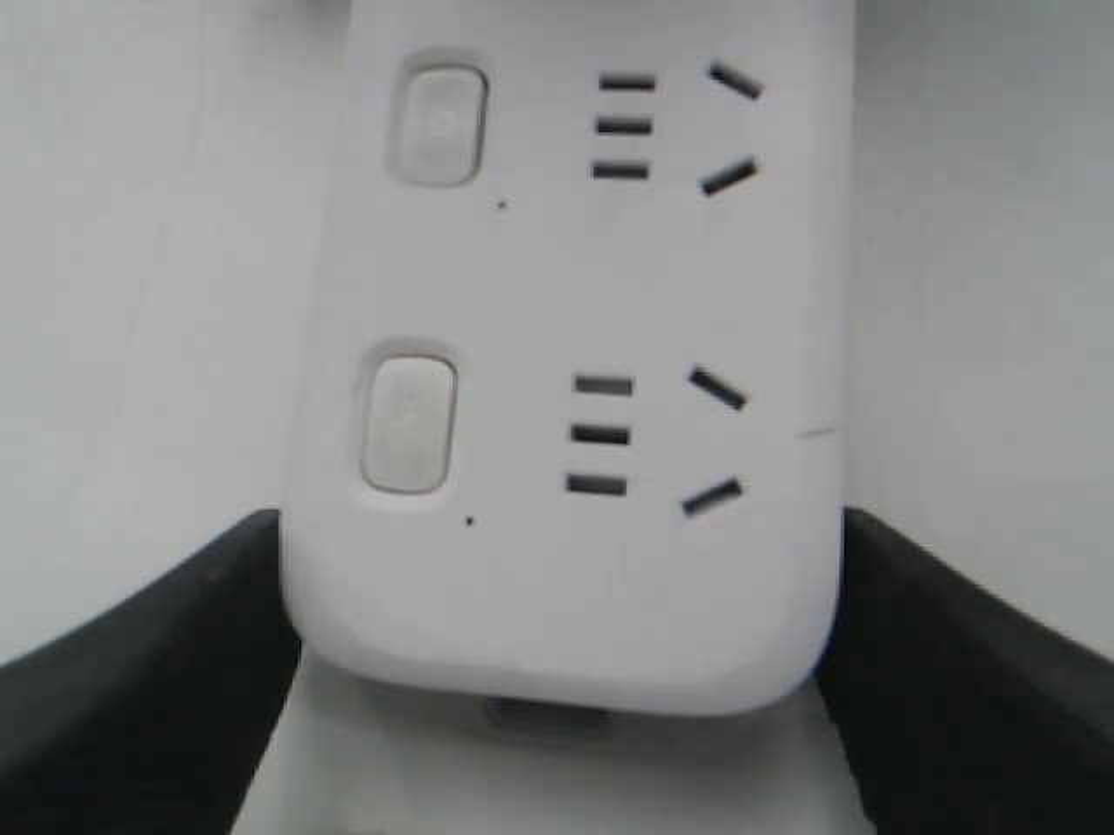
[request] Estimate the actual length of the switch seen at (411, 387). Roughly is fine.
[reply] It's about 17 mm long.
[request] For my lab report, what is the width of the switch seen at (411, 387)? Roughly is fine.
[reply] It's about 11 mm across.
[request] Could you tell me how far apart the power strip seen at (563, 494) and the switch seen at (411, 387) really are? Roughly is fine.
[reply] I'd say 24 mm.
